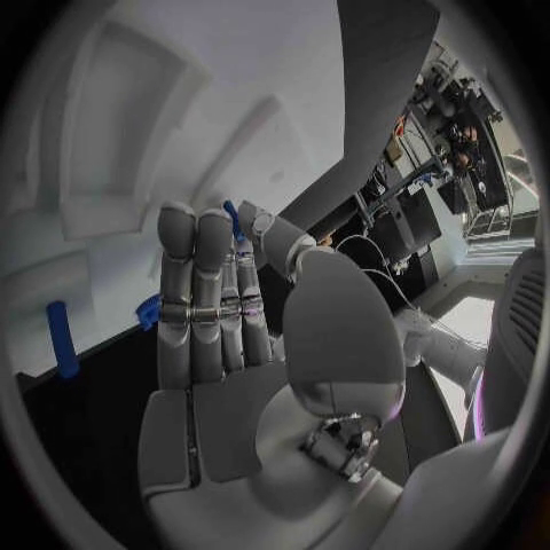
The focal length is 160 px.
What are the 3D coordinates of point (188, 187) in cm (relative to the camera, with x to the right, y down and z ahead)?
(-5.4, -4.6, 8.8)

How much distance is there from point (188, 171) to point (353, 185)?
1.455 ft

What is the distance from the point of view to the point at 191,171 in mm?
78

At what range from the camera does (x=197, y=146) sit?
6.6 cm

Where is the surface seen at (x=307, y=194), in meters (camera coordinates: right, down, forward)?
(0.066, -0.112, 0.250)

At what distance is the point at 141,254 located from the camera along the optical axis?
0.348ft

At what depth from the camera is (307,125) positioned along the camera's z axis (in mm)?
95

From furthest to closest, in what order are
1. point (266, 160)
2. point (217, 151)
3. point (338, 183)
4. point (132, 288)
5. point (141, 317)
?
point (338, 183), point (141, 317), point (132, 288), point (266, 160), point (217, 151)

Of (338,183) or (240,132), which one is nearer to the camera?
(240,132)

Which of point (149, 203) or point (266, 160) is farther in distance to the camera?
point (266, 160)

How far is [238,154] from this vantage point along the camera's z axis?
0.283 feet

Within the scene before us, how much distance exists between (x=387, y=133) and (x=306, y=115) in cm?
21.9

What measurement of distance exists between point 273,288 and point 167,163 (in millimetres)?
1512

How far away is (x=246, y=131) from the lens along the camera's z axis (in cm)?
7.6

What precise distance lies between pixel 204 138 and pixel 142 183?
0.04 meters

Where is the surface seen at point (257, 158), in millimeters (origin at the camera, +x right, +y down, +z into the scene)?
(-9, -68, 100)

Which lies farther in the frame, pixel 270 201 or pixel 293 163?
pixel 270 201

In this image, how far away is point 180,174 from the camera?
0.07 metres

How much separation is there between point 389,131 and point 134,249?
1.180 ft

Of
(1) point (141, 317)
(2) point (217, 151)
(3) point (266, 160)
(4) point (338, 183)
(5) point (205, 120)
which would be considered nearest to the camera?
(5) point (205, 120)

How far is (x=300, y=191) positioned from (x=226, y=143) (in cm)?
15.4

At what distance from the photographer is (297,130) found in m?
0.10

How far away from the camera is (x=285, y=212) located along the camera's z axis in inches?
10.51
